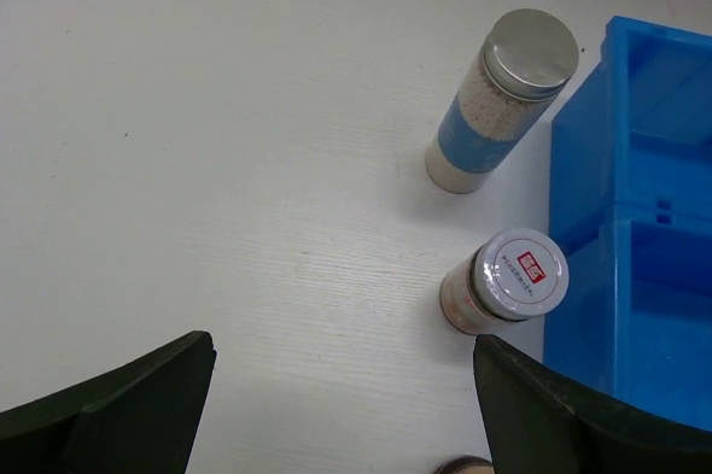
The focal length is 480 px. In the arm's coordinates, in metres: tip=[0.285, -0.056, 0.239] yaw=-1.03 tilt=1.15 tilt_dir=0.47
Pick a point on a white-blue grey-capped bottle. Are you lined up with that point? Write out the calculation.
White-blue grey-capped bottle: at (526, 62)
Where the gripper would land if it went straight down: (306, 387)
Offset right in the picture ≈ 0.117 m
Offset up in the picture ≈ 0.183 m
Picture right, in the arm's axes = (cos(yaw), sin(yaw)) = (cos(-1.03), sin(-1.03)) = (0.515, -0.857)
Picture up, in the arm's axes = (-sin(yaw), cos(yaw)) = (0.857, 0.515)
Move = offset right * picture right + offset up * picture up = 0.117 * (0.515, -0.857) + 0.183 * (0.857, 0.515) = (0.217, -0.006) m
Goal = tip + move = (0.285, -0.056) + (0.217, -0.006) = (0.502, -0.062) m
Distance to move = sqrt(0.217^2 + (-0.006)^2) = 0.217 m
Lined up (within 0.02 m)? 0.217 >= 0.02, so no
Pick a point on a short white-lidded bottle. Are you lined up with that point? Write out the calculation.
Short white-lidded bottle: at (513, 280)
Where the gripper would land if it went straight down: (306, 387)
Offset right in the picture ≈ 0.127 m
Offset up in the picture ≈ 0.064 m
Picture right, in the arm's axes = (cos(yaw), sin(yaw)) = (cos(-1.03), sin(-1.03)) = (0.515, -0.857)
Picture up, in the arm's axes = (-sin(yaw), cos(yaw)) = (0.857, 0.515)
Move = offset right * picture right + offset up * picture up = 0.127 * (0.515, -0.857) + 0.064 * (0.857, 0.515) = (0.120, -0.076) m
Goal = tip + move = (0.285, -0.056) + (0.120, -0.076) = (0.405, -0.132) m
Distance to move = sqrt(0.120^2 + (-0.076)^2) = 0.142 m
Lined up (within 0.02 m)? 0.142 >= 0.02, so no
